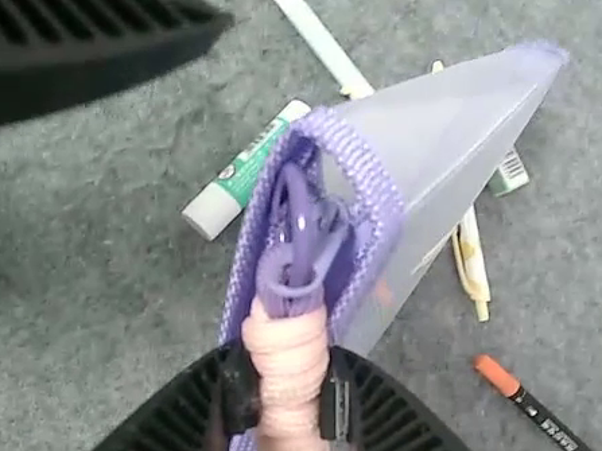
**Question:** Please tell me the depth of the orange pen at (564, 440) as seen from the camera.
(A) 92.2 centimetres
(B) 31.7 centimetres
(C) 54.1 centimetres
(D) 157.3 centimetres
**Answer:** B

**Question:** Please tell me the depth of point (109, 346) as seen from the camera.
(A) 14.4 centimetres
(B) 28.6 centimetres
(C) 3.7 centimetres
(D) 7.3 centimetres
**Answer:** B

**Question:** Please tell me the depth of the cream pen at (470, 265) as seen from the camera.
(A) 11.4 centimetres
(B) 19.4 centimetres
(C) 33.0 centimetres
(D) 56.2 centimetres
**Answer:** C

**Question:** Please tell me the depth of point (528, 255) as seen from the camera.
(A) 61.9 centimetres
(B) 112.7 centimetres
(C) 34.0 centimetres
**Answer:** C

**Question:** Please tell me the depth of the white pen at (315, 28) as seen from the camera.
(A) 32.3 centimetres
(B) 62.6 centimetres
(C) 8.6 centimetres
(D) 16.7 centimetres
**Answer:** A

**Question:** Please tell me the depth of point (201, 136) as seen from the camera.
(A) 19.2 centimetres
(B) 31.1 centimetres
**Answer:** B

